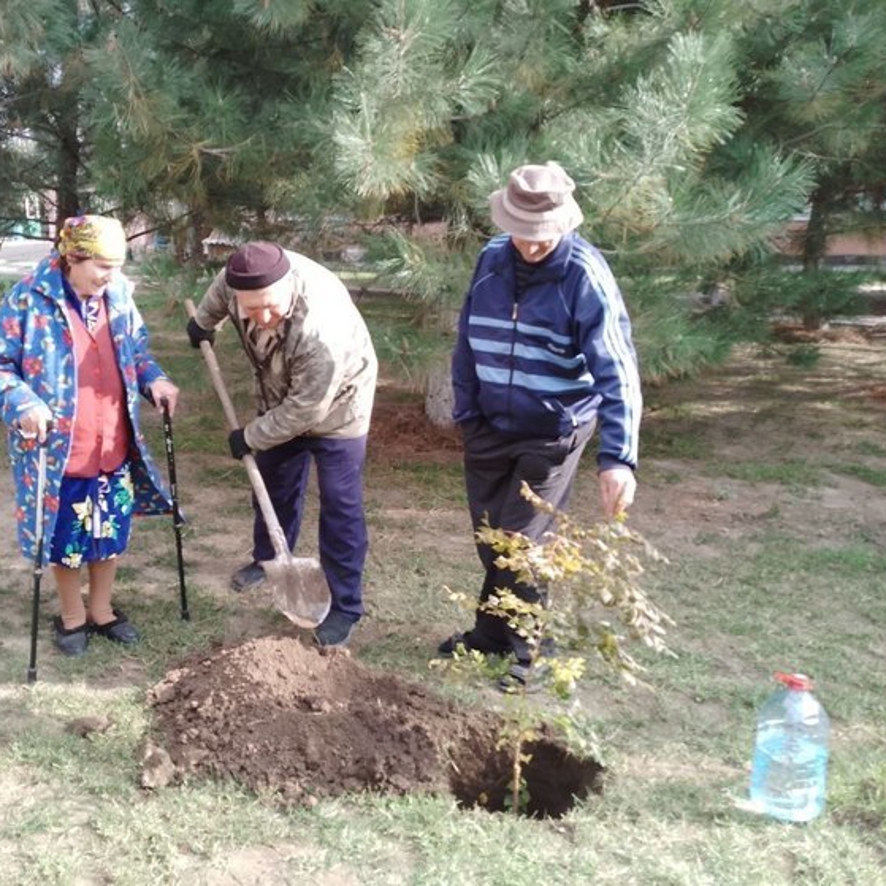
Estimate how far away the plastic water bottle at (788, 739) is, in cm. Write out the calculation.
Opposite edges: (798, 673), (784, 821)
True span: about 38.2 cm
Span in the image = sqrt((798 - 784)^2 + (821 - 673)^2) = 149 px
Focal length: about 980 px
Depth = focal length * true span / span in the image = 980 * 38.2 / 149 = 251.2 cm
